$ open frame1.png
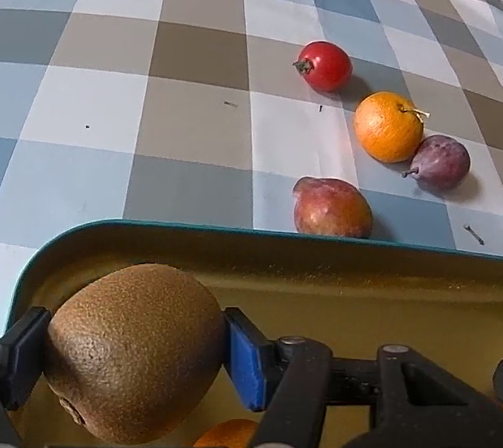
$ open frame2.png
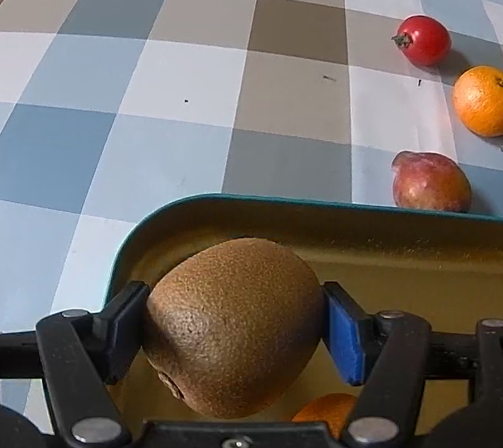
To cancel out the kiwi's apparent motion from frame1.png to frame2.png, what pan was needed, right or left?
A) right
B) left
A
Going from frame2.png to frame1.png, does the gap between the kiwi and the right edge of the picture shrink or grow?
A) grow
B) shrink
A
